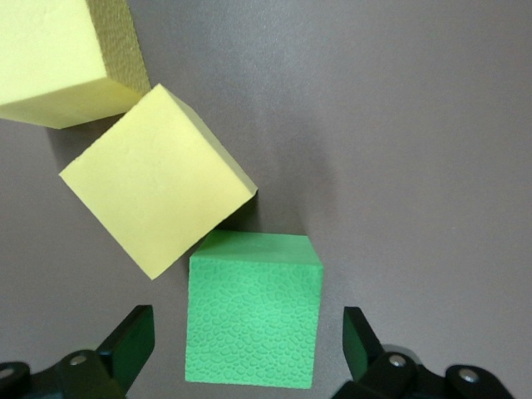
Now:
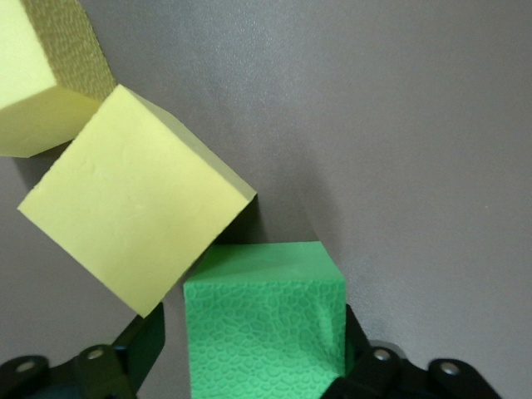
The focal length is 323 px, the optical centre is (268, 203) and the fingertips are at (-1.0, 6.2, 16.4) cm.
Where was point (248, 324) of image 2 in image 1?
[240, 296]
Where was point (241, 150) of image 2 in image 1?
[249, 149]
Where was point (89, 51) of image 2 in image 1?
[129, 45]
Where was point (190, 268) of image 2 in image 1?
[196, 244]
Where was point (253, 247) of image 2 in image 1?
[248, 234]
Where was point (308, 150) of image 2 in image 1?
[307, 158]
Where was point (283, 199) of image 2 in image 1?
[279, 197]
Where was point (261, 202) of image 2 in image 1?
[260, 197]
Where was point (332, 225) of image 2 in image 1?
[320, 224]
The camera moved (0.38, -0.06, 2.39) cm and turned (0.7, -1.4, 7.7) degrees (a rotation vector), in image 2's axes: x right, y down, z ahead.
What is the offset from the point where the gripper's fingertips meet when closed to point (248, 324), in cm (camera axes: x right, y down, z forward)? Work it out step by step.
Match in image 1: (240, 296)
Lens distortion: small
With the camera's turn undone = (240, 296) rotated by (-0.7, 1.4, -7.7) degrees = (261, 303)
Parallax in y = 303 - 324 = -21 px
Pixels from centre = 303 - 203 = 100 px
Depth = (focal length · move down - pixels from centre · move ahead) / parallax = (323 · (-0.06) - 100 · 2.39) / (-21) = (-19.38 - 239) / (-21) = -258.38 / (-21) = 12.3 cm
Right of the camera = (x - centre x) · depth / focal length = (248 - 268) · 12.3 / 323 = -0.8 cm
Down from the camera = (y - centre y) · depth / focal length = (324 - 203) · 12.3 / 323 = 4.6 cm
From the fingertips = (right, down, depth) - fingertips = (-0.8, 4.6, 12.3) - (-1.0, 6.2, 16.4) = (0.2, -1.6, -4.1) cm
Between the fingers? no
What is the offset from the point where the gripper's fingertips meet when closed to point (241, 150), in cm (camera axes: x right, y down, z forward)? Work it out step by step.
Match in image 1: (249, 149)
Lens distortion: small
With the camera's turn undone = (249, 149) rotated by (-0.7, 1.4, -7.7) degrees = (250, 156)
Parallax in x = 250 - 241 = 9 px, too small to triangulate
Depth ≈ 17.3 cm
Right of the camera = (x - centre x) · depth / focal length = (241 - 268) · 17.3 / 323 = -1.4 cm
Down from the camera = (y - centre y) · depth / focal length = (150 - 203) · 17.3 / 323 = -2.8 cm
From the fingertips = (right, down, depth) - fingertips = (-1.4, -2.8, 17.3) - (-1.0, 6.2, 16.4) = (-0.4, -9.0, 0.9) cm
Between the fingers? no
